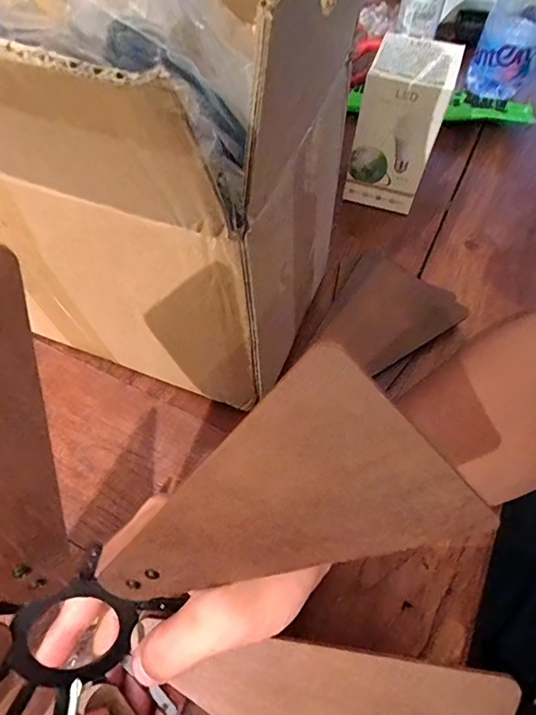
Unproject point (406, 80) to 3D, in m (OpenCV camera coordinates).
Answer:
(0.106, -0.213, 0.343)

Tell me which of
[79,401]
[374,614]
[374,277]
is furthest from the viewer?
[374,277]

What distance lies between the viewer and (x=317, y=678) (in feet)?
0.66

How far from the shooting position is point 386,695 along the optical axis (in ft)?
0.64

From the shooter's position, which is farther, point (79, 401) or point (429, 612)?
point (79, 401)

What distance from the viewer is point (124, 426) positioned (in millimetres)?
323

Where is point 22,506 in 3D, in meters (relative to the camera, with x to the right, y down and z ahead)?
(-0.088, 0.053, 0.159)

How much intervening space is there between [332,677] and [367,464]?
0.12 m

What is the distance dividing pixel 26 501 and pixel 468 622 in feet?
0.84

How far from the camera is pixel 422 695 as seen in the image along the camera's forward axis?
0.626ft

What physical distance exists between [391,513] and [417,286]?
10.19 inches

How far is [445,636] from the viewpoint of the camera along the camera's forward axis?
263mm

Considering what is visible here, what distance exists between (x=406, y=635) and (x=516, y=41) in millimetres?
585

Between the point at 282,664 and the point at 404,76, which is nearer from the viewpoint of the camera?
the point at 282,664

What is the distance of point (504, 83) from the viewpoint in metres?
0.51

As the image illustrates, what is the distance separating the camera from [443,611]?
268mm

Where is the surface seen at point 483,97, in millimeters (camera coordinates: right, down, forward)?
(250, -301, 516)

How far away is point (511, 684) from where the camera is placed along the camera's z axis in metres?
0.18

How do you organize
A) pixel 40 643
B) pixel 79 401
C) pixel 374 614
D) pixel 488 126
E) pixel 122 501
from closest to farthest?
pixel 40 643 < pixel 374 614 < pixel 122 501 < pixel 79 401 < pixel 488 126

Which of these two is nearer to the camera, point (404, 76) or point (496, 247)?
point (404, 76)

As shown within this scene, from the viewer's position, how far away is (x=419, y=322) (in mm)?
364

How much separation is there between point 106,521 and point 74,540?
0.02 m

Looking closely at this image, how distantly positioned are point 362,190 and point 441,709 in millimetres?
392
